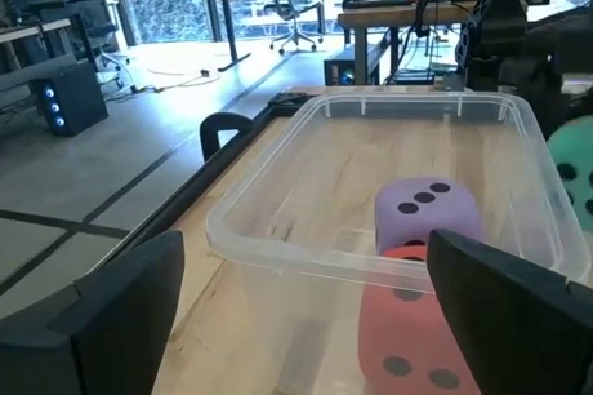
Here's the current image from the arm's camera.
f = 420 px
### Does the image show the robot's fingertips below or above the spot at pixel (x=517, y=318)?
above

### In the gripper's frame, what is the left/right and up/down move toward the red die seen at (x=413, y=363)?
6.8 cm to the right, 12.3 cm down

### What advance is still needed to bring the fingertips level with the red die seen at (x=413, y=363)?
8.7 cm

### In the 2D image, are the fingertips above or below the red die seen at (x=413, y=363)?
above

